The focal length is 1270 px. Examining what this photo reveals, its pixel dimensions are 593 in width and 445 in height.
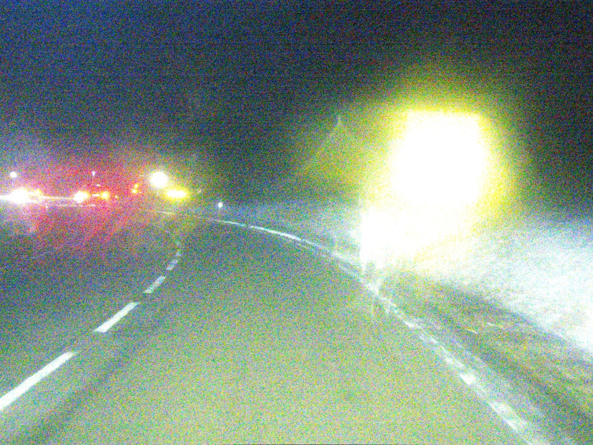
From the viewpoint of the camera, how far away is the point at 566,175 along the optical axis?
3072 centimetres

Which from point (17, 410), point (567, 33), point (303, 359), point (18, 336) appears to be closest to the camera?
point (17, 410)

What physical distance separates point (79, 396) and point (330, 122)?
17.7 meters

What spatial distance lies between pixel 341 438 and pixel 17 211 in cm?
2101

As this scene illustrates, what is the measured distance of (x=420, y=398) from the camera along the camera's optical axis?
966 cm

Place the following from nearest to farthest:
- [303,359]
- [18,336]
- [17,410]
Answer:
[17,410]
[303,359]
[18,336]

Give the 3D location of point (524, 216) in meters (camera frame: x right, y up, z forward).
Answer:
(4.82, 0.12, 26.75)

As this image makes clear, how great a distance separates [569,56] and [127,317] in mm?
15694

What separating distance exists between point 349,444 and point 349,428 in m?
0.59

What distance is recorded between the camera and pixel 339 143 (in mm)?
27165

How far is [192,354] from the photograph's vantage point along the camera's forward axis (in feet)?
39.9

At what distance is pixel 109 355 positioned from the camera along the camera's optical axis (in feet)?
40.5

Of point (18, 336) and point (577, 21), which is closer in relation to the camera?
point (18, 336)

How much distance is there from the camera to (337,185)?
27160 mm

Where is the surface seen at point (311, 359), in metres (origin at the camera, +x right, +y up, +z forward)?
(0.15, -1.29, 12.11)

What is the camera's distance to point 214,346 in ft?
42.9

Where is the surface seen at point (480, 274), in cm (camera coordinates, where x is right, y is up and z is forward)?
(324, -92, 2229)

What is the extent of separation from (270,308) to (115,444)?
32.3 ft

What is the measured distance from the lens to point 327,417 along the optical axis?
8755mm

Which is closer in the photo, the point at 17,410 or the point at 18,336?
the point at 17,410

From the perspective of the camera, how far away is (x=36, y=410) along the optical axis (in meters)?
9.24

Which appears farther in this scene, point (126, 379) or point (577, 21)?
point (577, 21)

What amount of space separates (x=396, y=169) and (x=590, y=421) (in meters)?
19.2
